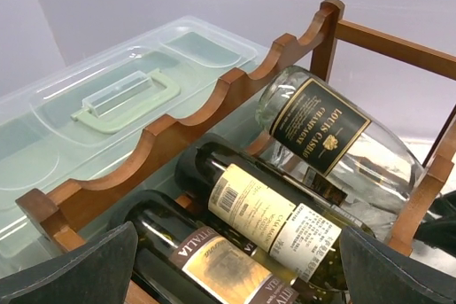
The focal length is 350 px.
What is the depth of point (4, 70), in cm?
49.1
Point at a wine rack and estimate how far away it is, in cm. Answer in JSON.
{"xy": [62, 211], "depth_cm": 23.7}
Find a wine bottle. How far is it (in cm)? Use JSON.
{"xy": [350, 149], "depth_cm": 34.0}
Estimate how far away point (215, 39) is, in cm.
49.4
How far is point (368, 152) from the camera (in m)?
0.339
